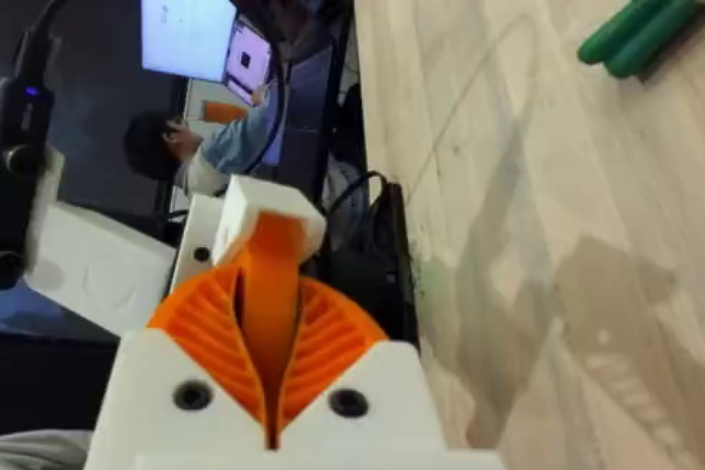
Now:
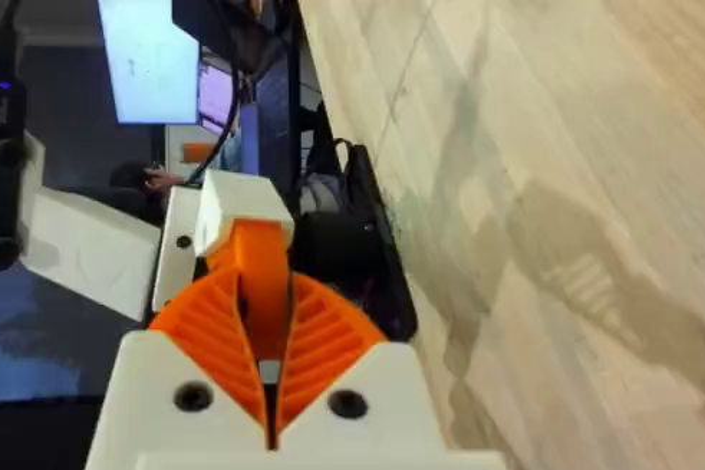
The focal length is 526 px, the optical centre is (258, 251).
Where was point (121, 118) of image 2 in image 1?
[145, 64]
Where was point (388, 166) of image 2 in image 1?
[421, 216]
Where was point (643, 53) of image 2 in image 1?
out of view
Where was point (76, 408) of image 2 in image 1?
[64, 350]
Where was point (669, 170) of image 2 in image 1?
out of view
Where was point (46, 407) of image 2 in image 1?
[30, 345]
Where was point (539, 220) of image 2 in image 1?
[580, 352]
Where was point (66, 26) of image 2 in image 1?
out of view
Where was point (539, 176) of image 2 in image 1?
[591, 307]
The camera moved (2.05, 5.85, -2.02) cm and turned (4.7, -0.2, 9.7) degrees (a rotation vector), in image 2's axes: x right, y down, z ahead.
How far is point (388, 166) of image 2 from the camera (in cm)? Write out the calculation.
Match in image 1: (421, 216)
Lens distortion: small
Without the rotation = (421, 216) rotated by (-4.7, 0.2, -9.7) degrees = (418, 232)
Shift in y = 232 - 166 = 66 px
Pixels from centre = 232 - 251 = -19 px
Depth = (focal length * move down - pixels from centre * move ahead) / shift = (526 * 5.85 - (-19) * (-2.02)) / 66 = (3077.1 - 38.38) / 66 = 3038.72 / 66 = 46.0 cm
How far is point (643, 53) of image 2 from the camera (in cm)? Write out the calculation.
Match in image 1: out of view, so can't triangulate
Depth by eye ≈ 20.7 cm
